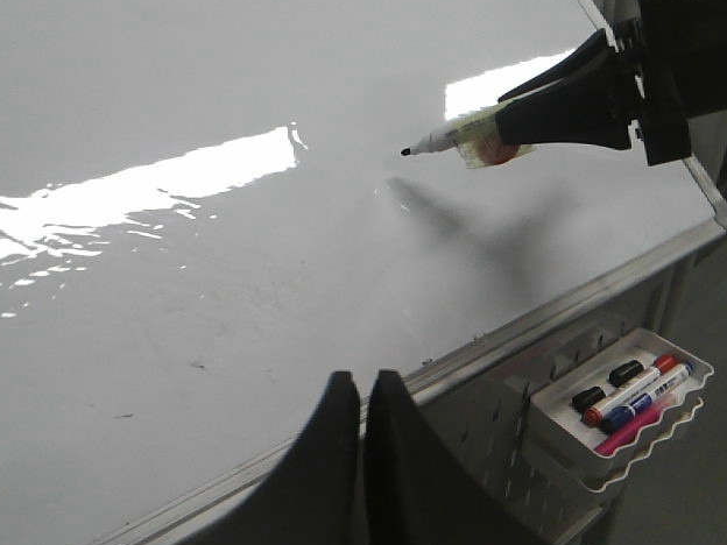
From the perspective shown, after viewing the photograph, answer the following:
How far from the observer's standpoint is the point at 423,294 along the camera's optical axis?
0.376 meters

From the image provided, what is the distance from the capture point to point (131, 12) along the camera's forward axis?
35.5cm

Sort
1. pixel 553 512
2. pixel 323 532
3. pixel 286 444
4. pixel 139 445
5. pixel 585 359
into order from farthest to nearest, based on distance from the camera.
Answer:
1. pixel 553 512
2. pixel 585 359
3. pixel 286 444
4. pixel 139 445
5. pixel 323 532

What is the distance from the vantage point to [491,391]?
19.46 inches

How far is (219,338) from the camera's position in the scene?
0.311 m

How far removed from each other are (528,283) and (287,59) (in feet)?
0.764

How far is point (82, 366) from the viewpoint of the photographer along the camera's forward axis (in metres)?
0.279

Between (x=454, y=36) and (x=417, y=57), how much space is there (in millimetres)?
52

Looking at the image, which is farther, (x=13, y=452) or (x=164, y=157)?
(x=164, y=157)

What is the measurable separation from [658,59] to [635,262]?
22.7cm

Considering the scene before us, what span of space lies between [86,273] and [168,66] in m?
0.142

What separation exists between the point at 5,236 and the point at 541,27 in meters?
0.473

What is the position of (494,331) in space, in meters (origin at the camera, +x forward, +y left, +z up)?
(0.389, -0.088, -0.039)

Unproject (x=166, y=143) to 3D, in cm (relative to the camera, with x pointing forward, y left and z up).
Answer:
(33.5, 11.6, 7.5)

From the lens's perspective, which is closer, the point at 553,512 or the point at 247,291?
the point at 247,291

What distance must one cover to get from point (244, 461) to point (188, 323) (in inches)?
3.02

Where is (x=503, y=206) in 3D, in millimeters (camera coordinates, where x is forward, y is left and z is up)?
(433, -106, 50)

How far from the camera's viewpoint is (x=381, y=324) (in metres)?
0.356

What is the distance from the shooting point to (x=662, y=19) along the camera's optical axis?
0.281 m

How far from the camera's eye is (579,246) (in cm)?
45.3

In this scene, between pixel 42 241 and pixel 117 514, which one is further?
pixel 42 241

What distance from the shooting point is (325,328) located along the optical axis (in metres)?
0.339

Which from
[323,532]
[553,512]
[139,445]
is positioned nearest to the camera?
[323,532]
